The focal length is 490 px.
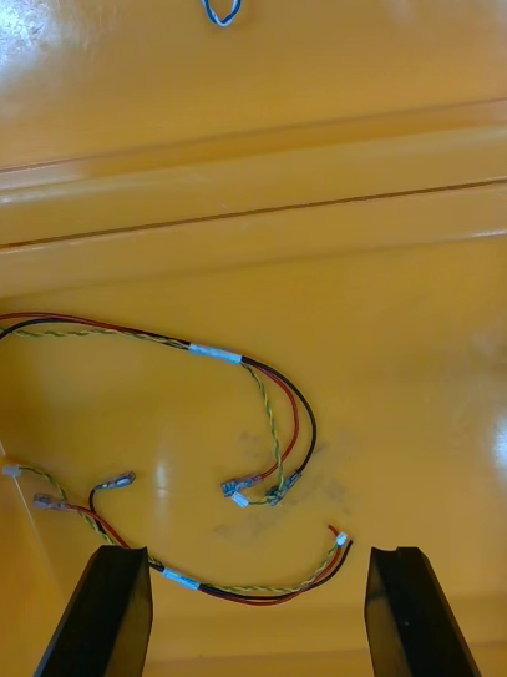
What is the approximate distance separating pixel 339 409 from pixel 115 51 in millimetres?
178

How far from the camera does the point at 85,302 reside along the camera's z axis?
0.720ft

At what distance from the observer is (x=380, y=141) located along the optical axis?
0.424 feet

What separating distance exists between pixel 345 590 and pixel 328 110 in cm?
25.4

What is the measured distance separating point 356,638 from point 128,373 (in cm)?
21.8

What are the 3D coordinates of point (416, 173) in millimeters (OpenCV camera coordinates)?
(44, -45, 131)

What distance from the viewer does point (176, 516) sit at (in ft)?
0.875

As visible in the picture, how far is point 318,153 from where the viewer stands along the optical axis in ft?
0.428

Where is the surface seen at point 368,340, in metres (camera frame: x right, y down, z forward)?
(0.052, 0.001, 0.222)

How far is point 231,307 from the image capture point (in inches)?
8.56

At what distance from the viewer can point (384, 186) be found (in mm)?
133

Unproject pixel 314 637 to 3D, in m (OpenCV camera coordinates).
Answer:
(0.037, 0.183, 0.303)

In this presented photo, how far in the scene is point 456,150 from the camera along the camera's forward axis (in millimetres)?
128

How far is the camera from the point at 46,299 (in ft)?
0.721

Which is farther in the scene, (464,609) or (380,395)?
(464,609)

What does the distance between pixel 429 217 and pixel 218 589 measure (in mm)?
243

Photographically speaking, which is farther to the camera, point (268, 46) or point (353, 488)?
point (353, 488)

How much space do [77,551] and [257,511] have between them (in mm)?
106

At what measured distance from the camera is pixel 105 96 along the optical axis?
0.184 metres

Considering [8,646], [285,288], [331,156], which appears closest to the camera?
[331,156]

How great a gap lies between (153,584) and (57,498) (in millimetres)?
76

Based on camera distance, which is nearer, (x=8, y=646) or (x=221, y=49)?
(x=221, y=49)

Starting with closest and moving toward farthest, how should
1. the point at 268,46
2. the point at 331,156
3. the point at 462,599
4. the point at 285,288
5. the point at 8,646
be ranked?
the point at 331,156, the point at 268,46, the point at 285,288, the point at 8,646, the point at 462,599
